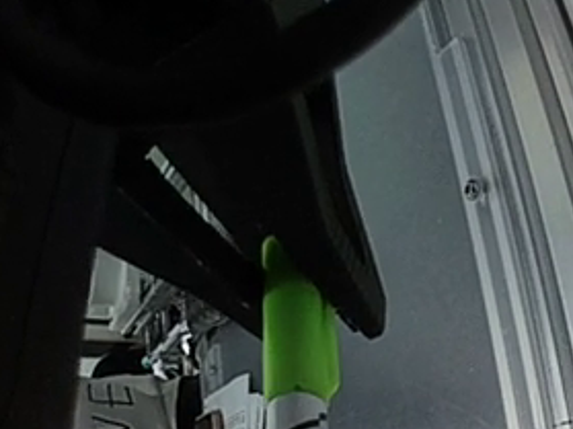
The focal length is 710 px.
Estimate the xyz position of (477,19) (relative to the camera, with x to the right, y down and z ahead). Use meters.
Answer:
(0.102, -0.103, 0.358)

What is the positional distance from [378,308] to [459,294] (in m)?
0.228

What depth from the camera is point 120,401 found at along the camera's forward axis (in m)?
1.022

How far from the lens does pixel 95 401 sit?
3.318ft

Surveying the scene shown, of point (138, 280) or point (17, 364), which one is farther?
point (138, 280)

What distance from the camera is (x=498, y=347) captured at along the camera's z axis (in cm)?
32.5

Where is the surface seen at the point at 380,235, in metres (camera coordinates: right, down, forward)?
(0.059, 0.013, 0.439)

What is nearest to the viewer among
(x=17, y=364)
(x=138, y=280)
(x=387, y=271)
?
(x=17, y=364)

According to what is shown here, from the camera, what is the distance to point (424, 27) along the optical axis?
39.9 centimetres

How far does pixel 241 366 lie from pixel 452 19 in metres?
0.395

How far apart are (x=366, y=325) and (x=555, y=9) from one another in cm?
22.9

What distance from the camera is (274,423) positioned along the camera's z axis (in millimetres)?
109

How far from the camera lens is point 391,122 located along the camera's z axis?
0.437 meters

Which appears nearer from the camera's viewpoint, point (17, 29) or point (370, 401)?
point (17, 29)

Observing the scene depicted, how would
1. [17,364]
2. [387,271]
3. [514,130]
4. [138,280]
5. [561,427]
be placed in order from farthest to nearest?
1. [138,280]
2. [387,271]
3. [514,130]
4. [561,427]
5. [17,364]

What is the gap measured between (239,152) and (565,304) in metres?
0.222

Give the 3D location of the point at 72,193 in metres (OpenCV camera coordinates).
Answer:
(-0.017, -0.001, 0.056)

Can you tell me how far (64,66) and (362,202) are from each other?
0.418 meters

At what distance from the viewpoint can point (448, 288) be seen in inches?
14.58

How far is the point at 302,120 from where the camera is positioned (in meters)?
0.113

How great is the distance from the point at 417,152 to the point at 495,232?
0.092 meters

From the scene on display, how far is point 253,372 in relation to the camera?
2.015ft
